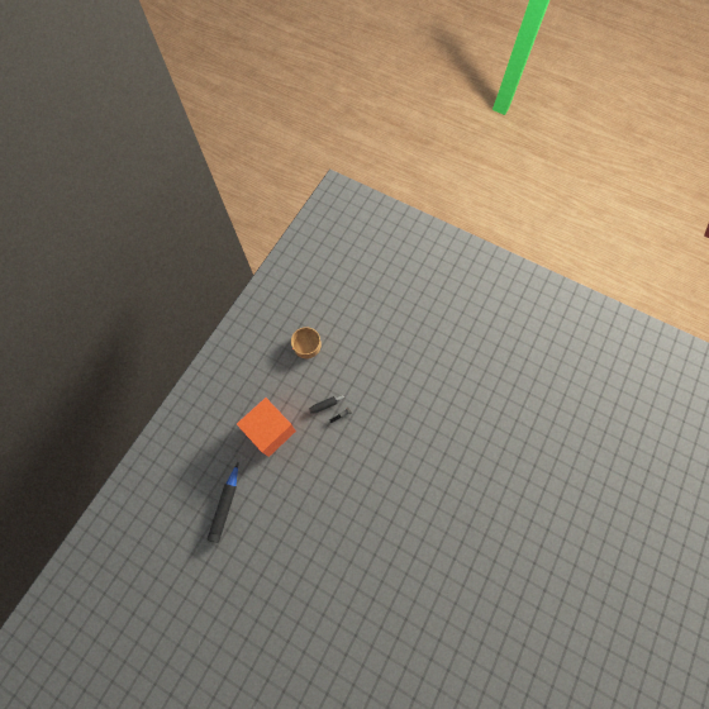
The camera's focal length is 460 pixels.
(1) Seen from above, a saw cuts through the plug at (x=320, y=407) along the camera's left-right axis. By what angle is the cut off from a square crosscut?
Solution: ~66°
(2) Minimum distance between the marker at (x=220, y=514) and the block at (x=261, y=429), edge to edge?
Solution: ~3.0cm
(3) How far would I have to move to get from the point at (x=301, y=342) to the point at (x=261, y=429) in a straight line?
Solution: ~13.6cm
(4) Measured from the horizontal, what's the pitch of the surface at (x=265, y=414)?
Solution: ~0°
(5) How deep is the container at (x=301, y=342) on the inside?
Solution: ~1.4cm
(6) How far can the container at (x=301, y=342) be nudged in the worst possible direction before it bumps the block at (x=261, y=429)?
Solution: ~7.3cm
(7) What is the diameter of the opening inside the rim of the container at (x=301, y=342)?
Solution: ~3.6cm
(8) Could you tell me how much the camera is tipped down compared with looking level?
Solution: ~71°
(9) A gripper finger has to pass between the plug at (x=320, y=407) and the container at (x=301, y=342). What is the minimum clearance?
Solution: ~6.1cm
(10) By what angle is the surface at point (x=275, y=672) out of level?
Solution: ~0°
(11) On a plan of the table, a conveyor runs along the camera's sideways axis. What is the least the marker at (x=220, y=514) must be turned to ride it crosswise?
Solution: ~14°
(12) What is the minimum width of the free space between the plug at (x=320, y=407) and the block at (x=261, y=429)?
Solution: ~2.8cm
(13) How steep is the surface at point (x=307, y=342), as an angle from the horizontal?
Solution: ~0°
